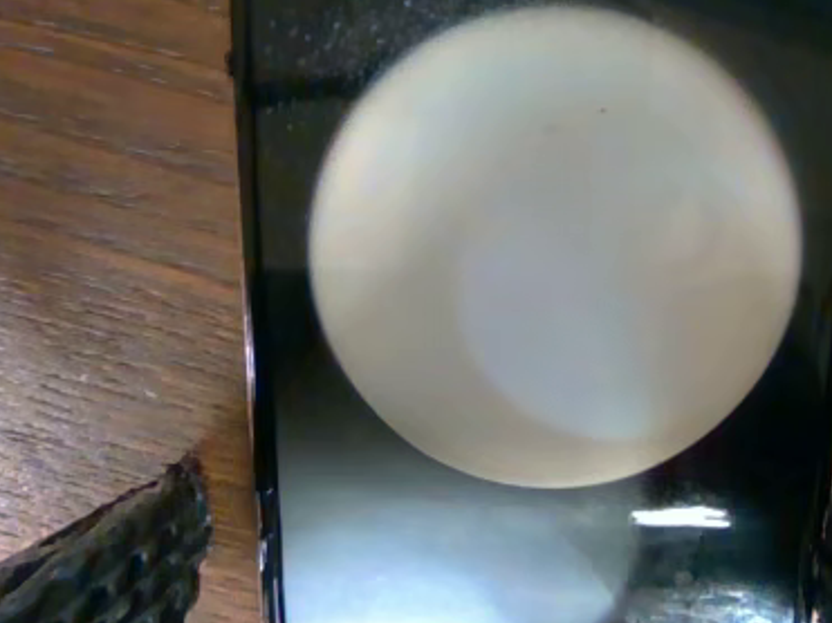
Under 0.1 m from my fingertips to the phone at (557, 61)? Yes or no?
Yes.
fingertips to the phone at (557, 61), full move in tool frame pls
Right 0.005 m / up 0.057 m / forward 0.014 m.
